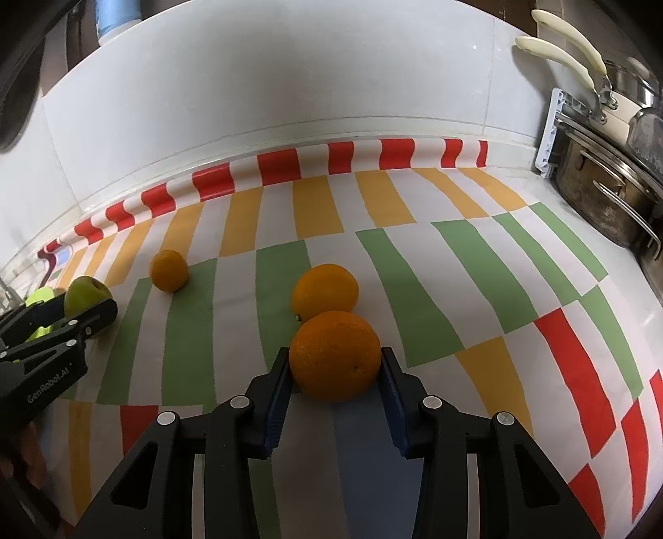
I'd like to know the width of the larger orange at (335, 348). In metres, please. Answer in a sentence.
For the larger orange at (335, 348), the width is 0.039 metres.

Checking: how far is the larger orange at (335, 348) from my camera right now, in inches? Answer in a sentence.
Seen from the camera, the larger orange at (335, 348) lies at a depth of 3.8 inches.

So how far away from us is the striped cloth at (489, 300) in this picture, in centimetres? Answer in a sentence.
The camera sees the striped cloth at (489, 300) at a depth of 15.0 centimetres.

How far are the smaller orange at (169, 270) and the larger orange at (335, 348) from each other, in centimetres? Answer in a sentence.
Measured in 3D, the distance from the smaller orange at (169, 270) to the larger orange at (335, 348) is 13.4 centimetres.

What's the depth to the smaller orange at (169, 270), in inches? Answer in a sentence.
Seen from the camera, the smaller orange at (169, 270) lies at a depth of 6.0 inches.

